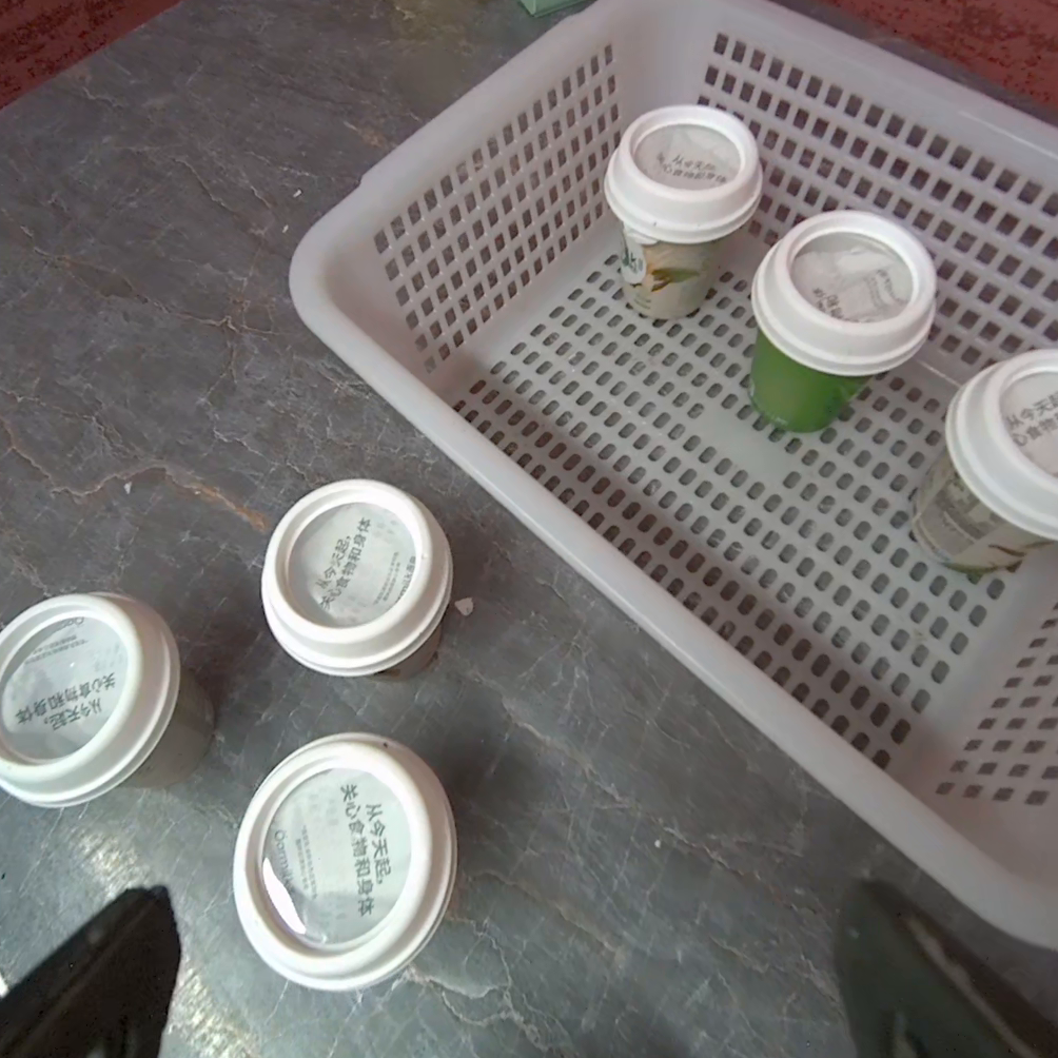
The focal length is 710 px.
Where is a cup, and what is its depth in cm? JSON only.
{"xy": [686, 158], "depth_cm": 33.9}
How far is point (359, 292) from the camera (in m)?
0.314
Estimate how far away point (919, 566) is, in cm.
32.5
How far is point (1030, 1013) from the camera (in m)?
0.068
